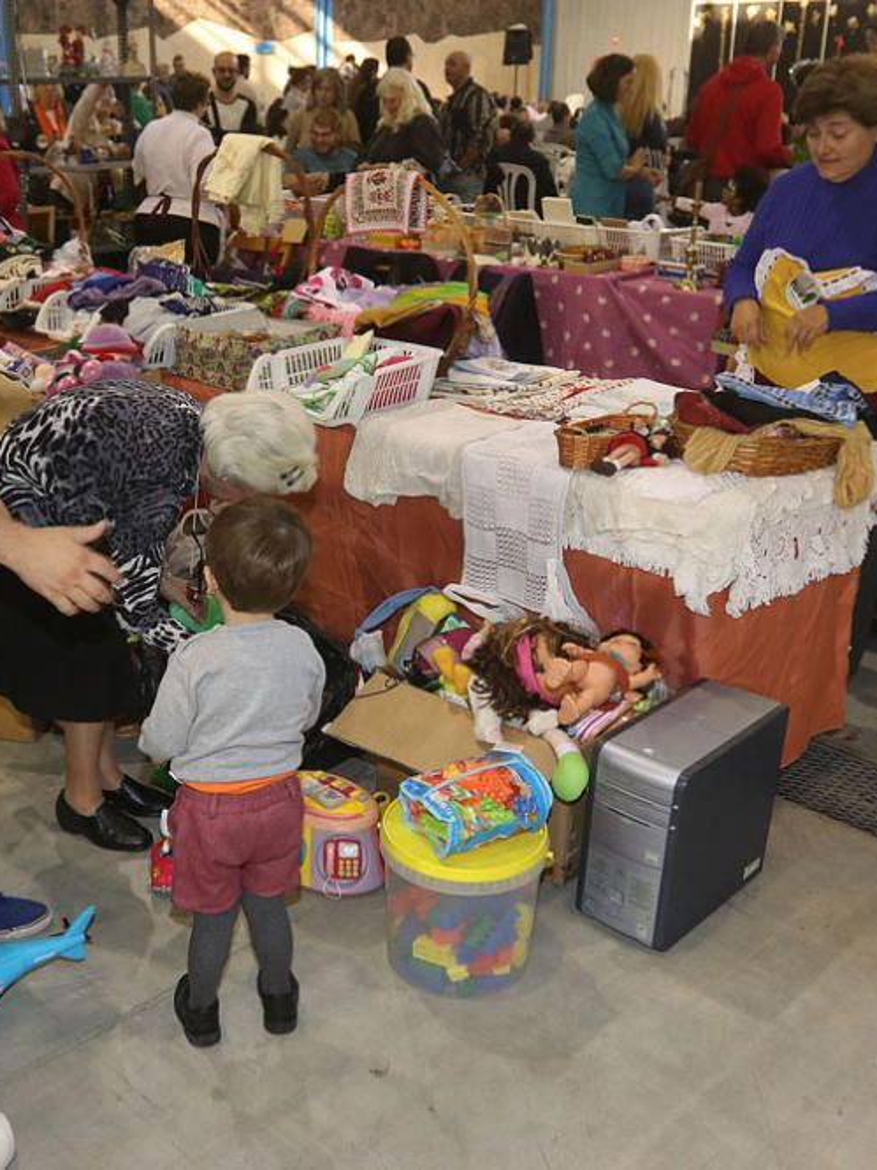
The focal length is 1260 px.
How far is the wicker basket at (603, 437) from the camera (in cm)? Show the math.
Endpoints: (556, 443), (665, 418)
Actual size ≈ 26.3 cm
Apparent size = √((665 - 556)² + (443 - 418)²) = 112 px
Distance from the camera = focal length × actual size / apparent size = 1260 × 26.3 / 112 = 295.9 cm
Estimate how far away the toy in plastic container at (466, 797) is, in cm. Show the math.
Endpoints: (405, 823), (548, 781)
Actual size ≈ 30.4 cm
Apparent size = √((548 - 405)² + (823 - 781)²) = 149 px
Distance from the camera = focal length × actual size / apparent size = 1260 × 30.4 / 149 = 257.1 cm
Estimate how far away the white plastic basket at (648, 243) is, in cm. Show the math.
Endpoints: (596, 228), (690, 238)
Actual size ≈ 39.9 cm
Apparent size = √((690 - 596)² + (238 - 228)²) = 95 px
Distance from the camera = focal length × actual size / apparent size = 1260 × 39.9 / 95 = 529.2 cm
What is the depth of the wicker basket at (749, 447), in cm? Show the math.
Endpoints: (679, 444), (843, 444)
Actual size ≈ 36.9 cm
Apparent size = 843 - 679 = 164 px
Distance from the camera = focal length × actual size / apparent size = 1260 × 36.9 / 164 = 283.5 cm
